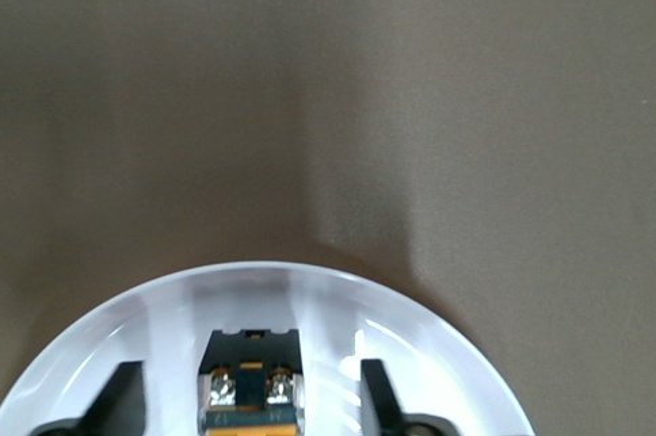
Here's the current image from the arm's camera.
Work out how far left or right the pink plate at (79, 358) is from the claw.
Best guess: 5.3 cm to the left.

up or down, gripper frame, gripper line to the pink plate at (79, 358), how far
Estimate: 0.8 cm up.

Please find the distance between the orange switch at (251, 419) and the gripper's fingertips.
About 2.7 cm.

